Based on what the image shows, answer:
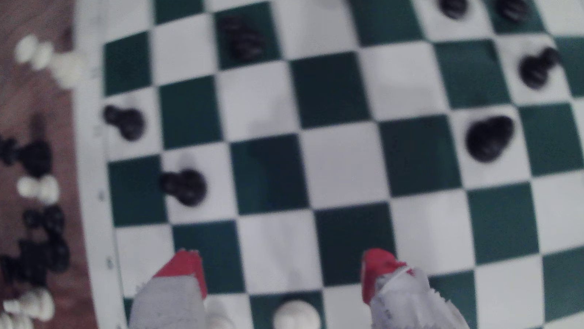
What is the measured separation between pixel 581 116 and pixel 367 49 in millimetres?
123

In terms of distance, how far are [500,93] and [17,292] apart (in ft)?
1.049

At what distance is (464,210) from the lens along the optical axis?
0.203 meters

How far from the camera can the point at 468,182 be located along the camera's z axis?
0.204m

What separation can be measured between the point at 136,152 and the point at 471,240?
0.178 meters

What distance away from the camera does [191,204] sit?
0.721 ft

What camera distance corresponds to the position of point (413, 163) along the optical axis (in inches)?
8.27

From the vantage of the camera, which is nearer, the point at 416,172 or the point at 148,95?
the point at 416,172

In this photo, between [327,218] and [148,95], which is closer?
[327,218]

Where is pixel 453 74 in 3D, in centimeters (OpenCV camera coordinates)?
(8.0, -4.6, 21.3)

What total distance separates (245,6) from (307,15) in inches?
1.41

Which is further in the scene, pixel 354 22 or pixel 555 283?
pixel 354 22

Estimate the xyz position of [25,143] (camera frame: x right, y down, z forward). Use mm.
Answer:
(-181, -15, 251)

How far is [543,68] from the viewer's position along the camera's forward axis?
18.6cm

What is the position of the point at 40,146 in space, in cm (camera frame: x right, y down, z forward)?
(-15.9, -1.2, 24.1)

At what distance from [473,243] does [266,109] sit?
12.1cm

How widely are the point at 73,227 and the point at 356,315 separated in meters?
0.167

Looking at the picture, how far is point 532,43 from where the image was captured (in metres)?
0.208

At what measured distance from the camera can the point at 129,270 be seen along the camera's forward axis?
224mm

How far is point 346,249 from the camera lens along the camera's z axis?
0.209 m

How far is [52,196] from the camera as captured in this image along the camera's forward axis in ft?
0.776
